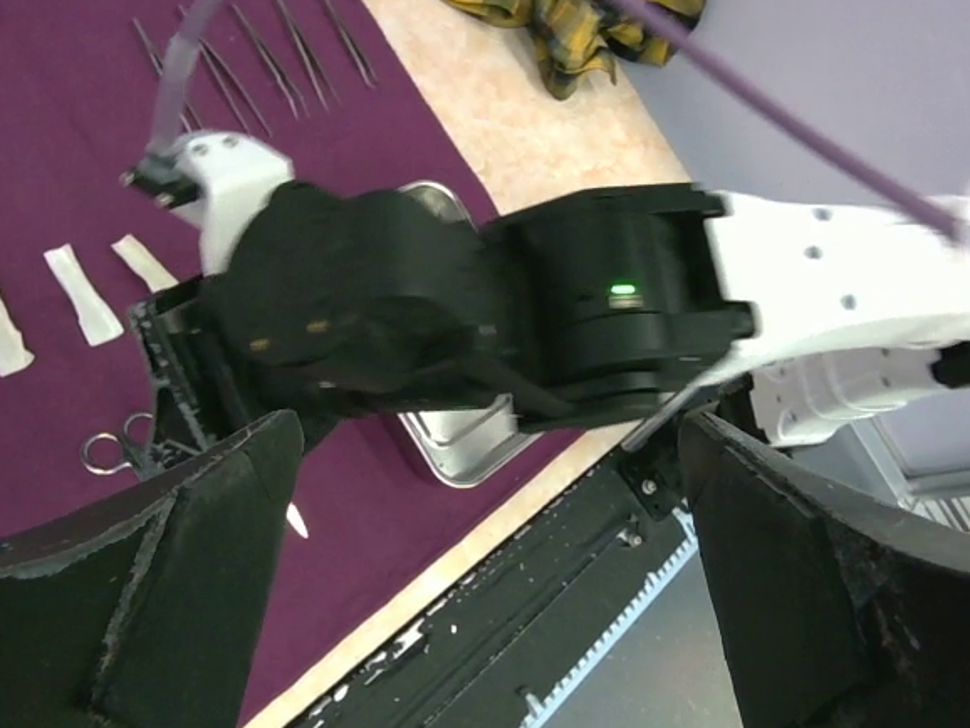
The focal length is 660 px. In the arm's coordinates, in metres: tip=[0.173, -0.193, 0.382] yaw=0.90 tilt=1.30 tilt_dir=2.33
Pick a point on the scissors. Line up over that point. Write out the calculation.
Scissors: at (133, 457)
Where the gripper would land: (256, 555)
Gap right in the image ≈ -0.089 m
Gap up in the image ≈ 0.059 m
Image right, in the arm's axes = (cos(yaw), sin(yaw)) = (cos(0.90), sin(0.90)) = (0.622, 0.783)
Image up, in the arm's axes = (-sin(yaw), cos(yaw)) = (-0.783, 0.622)
Move = gap right · image right + gap up · image up = -0.089 · (0.622, 0.783) + 0.059 · (-0.783, 0.622) = (-0.102, -0.033) m
Goal = tip + move = (0.173, -0.193) + (-0.102, -0.033) = (0.071, -0.226) m
Length of the move = √((-0.102)² + (-0.033)²) = 0.107 m
Already lined up (within 0.02 m)? 0.107 ≥ 0.02, so no
